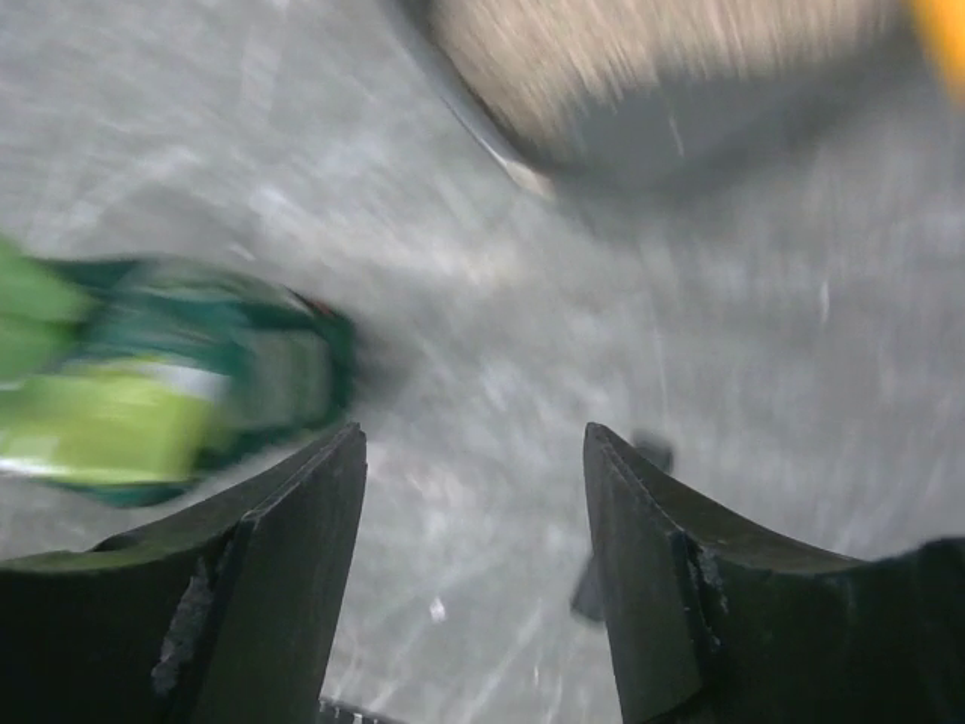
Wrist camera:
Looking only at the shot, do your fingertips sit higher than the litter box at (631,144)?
no

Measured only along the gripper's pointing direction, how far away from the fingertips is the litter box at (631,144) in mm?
207mm

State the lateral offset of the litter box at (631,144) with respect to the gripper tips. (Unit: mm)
right by 76mm

